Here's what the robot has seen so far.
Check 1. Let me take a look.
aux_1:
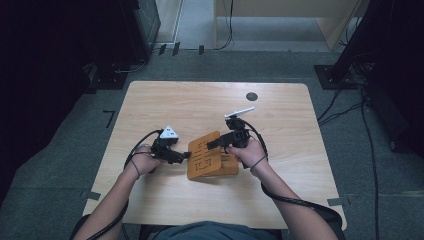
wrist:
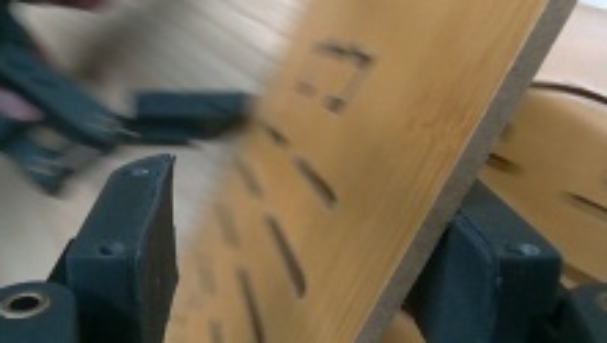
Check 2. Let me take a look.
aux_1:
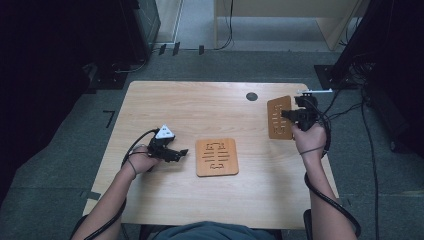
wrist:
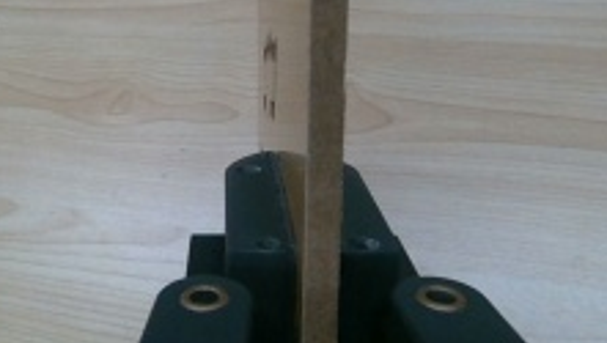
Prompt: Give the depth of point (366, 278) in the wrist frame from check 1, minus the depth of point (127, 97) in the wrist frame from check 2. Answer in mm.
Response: -197 mm

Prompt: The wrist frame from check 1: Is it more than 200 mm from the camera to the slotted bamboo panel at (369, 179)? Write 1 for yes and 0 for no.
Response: 0

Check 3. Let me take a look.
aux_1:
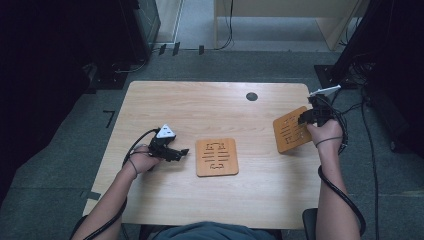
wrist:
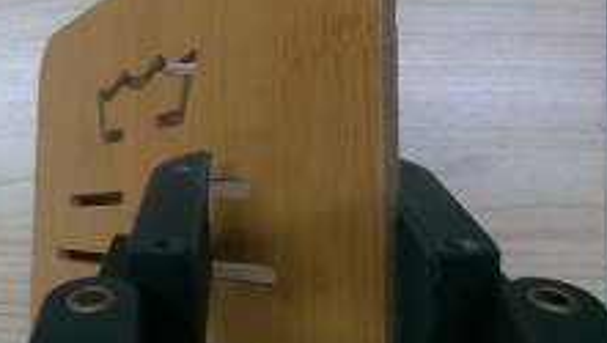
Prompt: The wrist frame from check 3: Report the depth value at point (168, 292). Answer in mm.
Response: 74 mm

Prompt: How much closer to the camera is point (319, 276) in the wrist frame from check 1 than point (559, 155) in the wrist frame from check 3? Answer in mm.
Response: 94 mm

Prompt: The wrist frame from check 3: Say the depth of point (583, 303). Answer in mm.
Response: 75 mm

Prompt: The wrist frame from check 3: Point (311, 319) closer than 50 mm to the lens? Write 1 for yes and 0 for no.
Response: 0

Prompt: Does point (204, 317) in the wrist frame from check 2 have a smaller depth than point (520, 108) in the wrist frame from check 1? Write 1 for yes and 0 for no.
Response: 1

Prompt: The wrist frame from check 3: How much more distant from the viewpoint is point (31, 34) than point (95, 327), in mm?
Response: 126 mm

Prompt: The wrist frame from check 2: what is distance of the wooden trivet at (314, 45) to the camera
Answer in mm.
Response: 68 mm

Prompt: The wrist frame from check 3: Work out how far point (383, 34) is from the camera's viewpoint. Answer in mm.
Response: 81 mm

